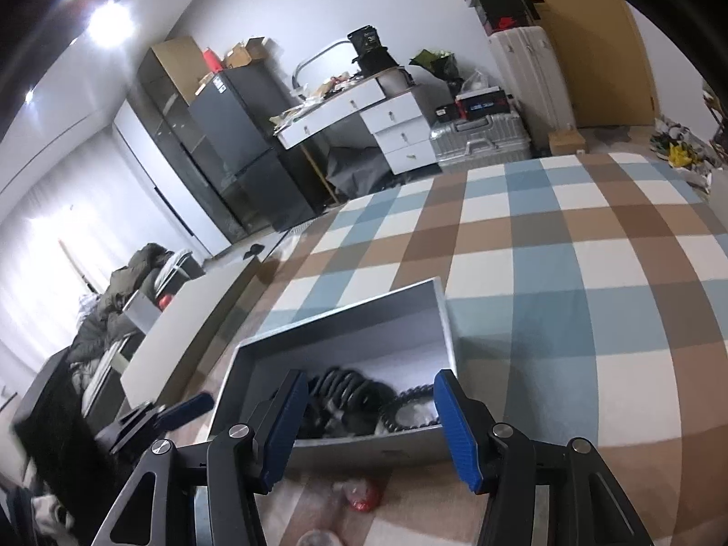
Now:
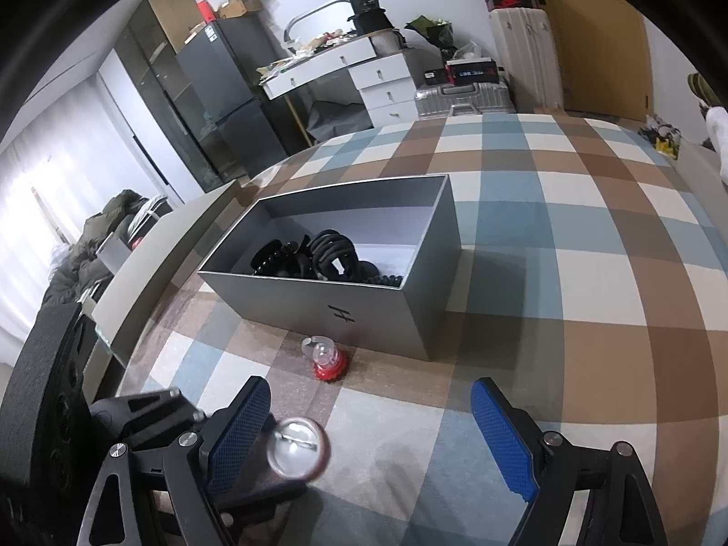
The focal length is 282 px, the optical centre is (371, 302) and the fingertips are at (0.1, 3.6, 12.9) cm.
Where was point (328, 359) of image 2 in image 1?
[361, 496]
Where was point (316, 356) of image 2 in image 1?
[349, 494]
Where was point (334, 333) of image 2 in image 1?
[363, 464]
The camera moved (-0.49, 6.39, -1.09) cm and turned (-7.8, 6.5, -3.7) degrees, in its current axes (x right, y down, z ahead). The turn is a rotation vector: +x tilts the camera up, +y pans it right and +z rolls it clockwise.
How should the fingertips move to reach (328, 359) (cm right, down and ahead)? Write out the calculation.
Same point in image 1: (361, 496)
Lens distortion: too large to triangulate
Depth by eye ≈ 16.7 cm
Right of the camera = (x − centre x) × depth ÷ focal length = (328 − 371) × 16.7 ÷ 282 = -2.5 cm
Down from the camera = (y − centre y) × depth ÷ focal length = (359 − 302) × 16.7 ÷ 282 = 3.4 cm
Offset = (right, down, depth) − fingertips = (-2.5, 3.4, 16.7) − (0.1, 3.6, 12.9) = (-2.6, -0.2, 3.8) cm
Between the fingers? no
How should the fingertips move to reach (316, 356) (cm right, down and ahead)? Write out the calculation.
Same point in image 1: (349, 494)
Lens distortion: too large to triangulate
Depth by eye ≈ 16.7 cm
Right of the camera = (x − centre x) × depth ÷ focal length = (316 − 371) × 16.7 ÷ 282 = -3.3 cm
Down from the camera = (y − centre y) × depth ÷ focal length = (356 − 302) × 16.7 ÷ 282 = 3.2 cm
Offset = (right, down, depth) − fingertips = (-3.3, 3.2, 16.7) − (0.1, 3.6, 12.9) = (-3.4, -0.4, 3.8) cm
Between the fingers? no
